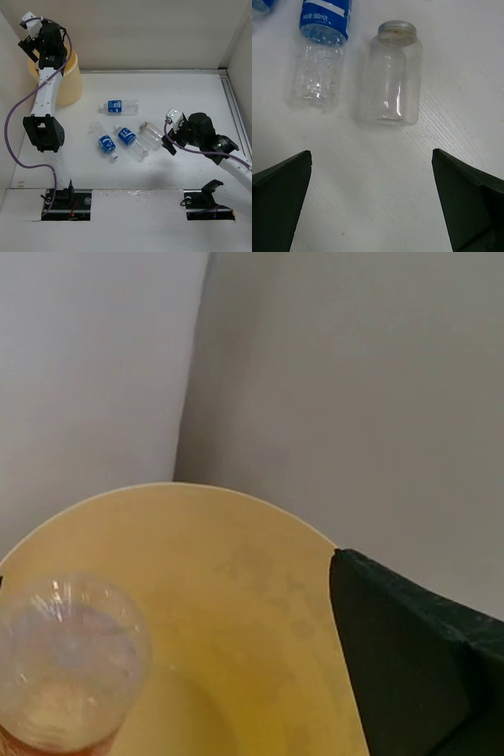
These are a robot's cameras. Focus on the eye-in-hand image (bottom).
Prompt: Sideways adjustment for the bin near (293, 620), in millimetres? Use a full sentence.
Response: The off-center distance of the bin near (293, 620) from the gripper centerline is 80 mm to the right.

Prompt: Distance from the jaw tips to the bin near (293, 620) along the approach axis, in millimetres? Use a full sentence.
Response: Moving straight along its axis, the tool tip reaches the level of the bin near (293, 620) after 89 mm.

